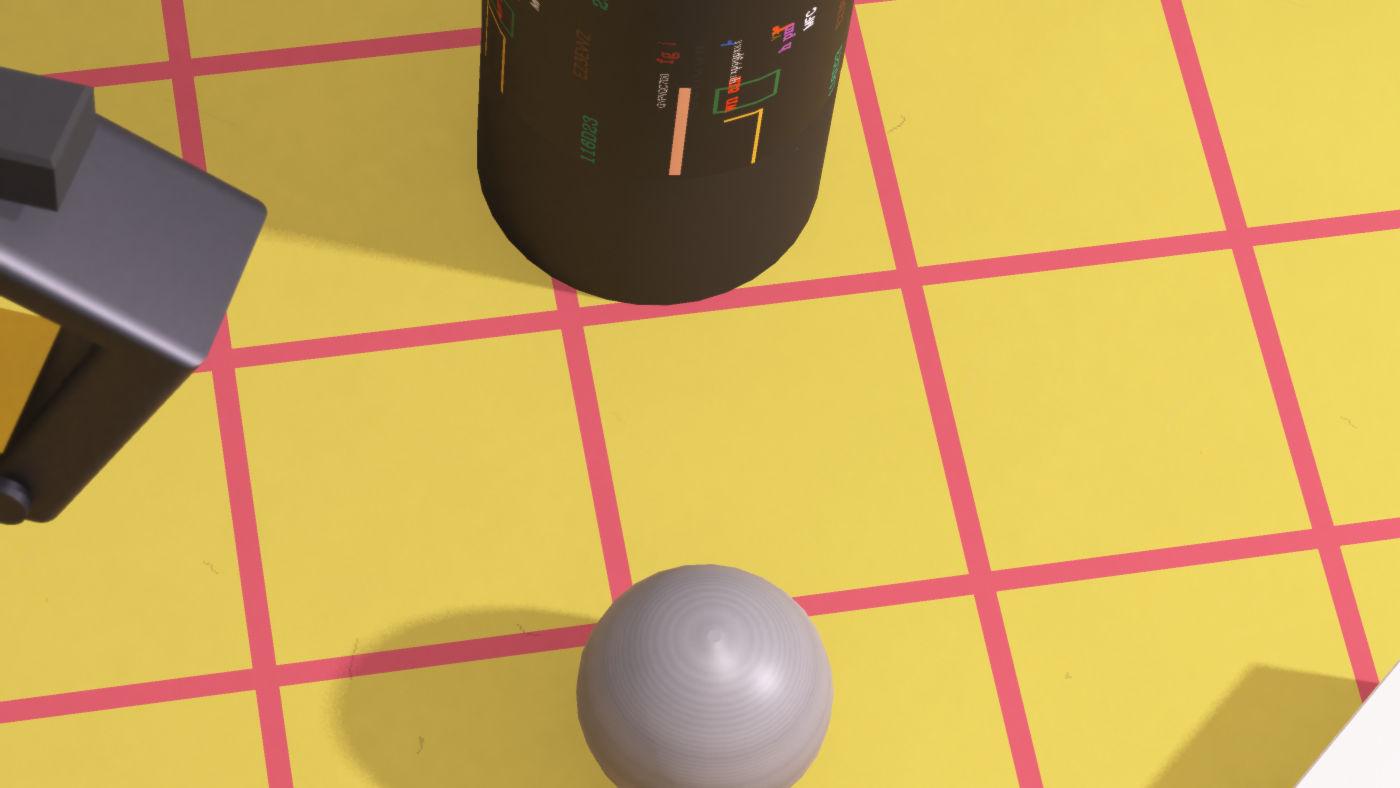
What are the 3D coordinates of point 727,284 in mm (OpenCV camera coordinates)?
(5, -19, 651)

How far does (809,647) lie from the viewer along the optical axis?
58.6 cm

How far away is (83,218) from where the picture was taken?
12.28 inches

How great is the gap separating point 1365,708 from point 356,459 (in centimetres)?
16.8

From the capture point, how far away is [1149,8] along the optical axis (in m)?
0.69

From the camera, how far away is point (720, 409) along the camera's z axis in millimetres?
642

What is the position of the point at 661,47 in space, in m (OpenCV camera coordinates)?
(-0.006, -0.053, 0.584)

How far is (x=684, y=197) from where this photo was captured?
24.48 inches

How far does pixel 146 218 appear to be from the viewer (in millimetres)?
315

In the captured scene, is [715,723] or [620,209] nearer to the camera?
[715,723]

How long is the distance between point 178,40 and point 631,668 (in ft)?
0.53

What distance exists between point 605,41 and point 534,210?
59 millimetres

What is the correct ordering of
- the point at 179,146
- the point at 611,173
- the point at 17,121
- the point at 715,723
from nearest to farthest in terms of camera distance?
the point at 17,121 → the point at 715,723 → the point at 611,173 → the point at 179,146

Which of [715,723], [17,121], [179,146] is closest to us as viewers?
[17,121]

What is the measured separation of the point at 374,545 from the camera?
62.5cm

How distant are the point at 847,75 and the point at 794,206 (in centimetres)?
4.1

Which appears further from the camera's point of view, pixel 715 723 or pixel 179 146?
pixel 179 146

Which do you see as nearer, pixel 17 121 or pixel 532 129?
pixel 17 121

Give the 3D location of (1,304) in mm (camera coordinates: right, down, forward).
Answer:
(-117, -15, 642)

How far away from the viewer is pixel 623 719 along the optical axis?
22.80 inches

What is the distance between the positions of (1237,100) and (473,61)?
13.5 cm

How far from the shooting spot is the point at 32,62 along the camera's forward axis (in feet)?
2.19

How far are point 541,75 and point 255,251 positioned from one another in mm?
73
